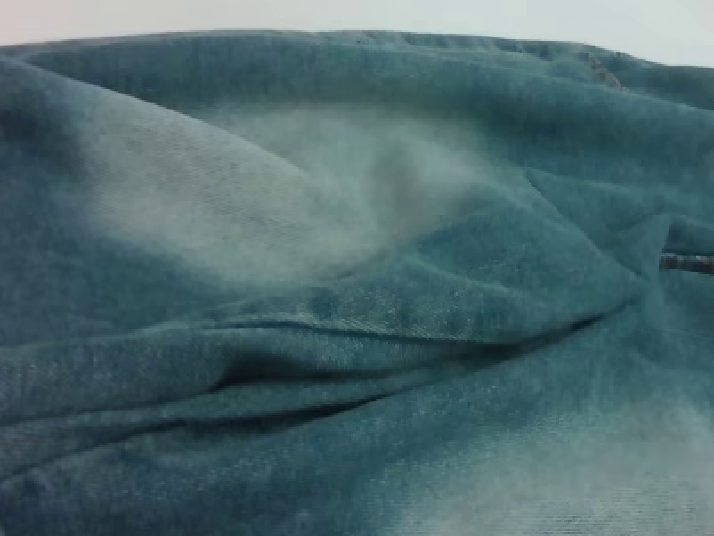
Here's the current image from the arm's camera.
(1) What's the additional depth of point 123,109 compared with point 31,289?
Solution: 1.6 inches
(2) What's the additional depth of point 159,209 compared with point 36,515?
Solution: 4.3 inches
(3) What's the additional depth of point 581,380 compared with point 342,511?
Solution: 2.8 inches
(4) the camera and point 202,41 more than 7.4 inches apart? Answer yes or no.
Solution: yes
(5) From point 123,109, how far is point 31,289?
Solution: 2.6 inches
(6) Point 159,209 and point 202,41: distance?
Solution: 2.9 inches
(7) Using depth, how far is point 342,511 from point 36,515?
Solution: 2.8 inches
